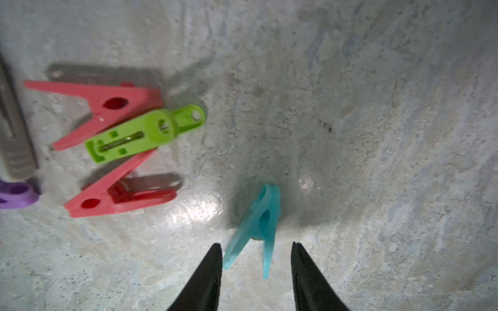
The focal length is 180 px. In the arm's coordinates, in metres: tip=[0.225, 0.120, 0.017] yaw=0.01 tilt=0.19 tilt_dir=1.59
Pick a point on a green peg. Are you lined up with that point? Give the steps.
Green peg: at (142, 135)
Where the gripper would land: (252, 247)
Gap right in the picture ≈ -0.046 m
Gap up in the picture ≈ 0.061 m
Picture right, in the arm's axes = (cos(yaw), sin(yaw)) = (cos(0.01), sin(0.01)) = (1.000, 0.010)
Picture up, in the arm's axes = (-sin(yaw), cos(yaw)) = (-0.010, 1.000)
Move = gap right × picture right + gap up × picture up = -0.046 × (1.000, 0.010) + 0.061 × (-0.010, 1.000) = (-0.047, 0.061) m
Goal = tip + move = (0.225, 0.120) + (-0.047, 0.061) = (0.178, 0.181) m
Distance to move = √((-0.047)² + 0.061²) = 0.077 m
Lined up (within 0.02 m)? 0.077 ≥ 0.02, so no
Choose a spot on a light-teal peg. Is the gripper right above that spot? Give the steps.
Light-teal peg: at (265, 213)
Where the gripper would land: (252, 247)
Gap right in the picture ≈ 0.007 m
Gap up in the picture ≈ 0.019 m
Picture right, in the arm's axes = (cos(yaw), sin(yaw)) = (cos(0.01), sin(0.01)) = (1.000, 0.010)
Picture up, in the arm's axes = (-sin(yaw), cos(yaw)) = (-0.010, 1.000)
Move = gap right × picture right + gap up × picture up = 0.007 × (1.000, 0.010) + 0.019 × (-0.010, 1.000) = (0.007, 0.019) m
Goal = tip + move = (0.225, 0.120) + (0.007, 0.019) = (0.232, 0.139) m
Distance to move = √(0.007² + 0.019²) = 0.02025 m
Lined up (within 0.02 m)? 0.02025 ≥ 0.02, so no
